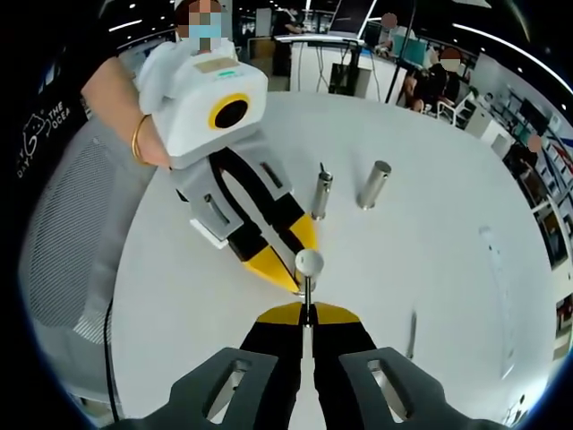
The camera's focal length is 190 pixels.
At what distance from the camera does the spot at pixel (439, 167) appear? Give it in centimetres.
Answer: 30.6 centimetres
Let me know the depth of the spot at pixel (372, 210). Give it in centimetres.
Answer: 23.2 centimetres
Please report the distance between the lens and the spot at pixel (456, 224). Give it in centimetres.
Answer: 23.0 centimetres
Between the spot at pixel (456, 224) and the spot at pixel (316, 202), how far is it? Give it in centimetres.
Answer: 24.0 centimetres
Can you tell me which is farther away, the spot at pixel (376, 67) or the spot at pixel (257, 223)?
Answer: The spot at pixel (376, 67)
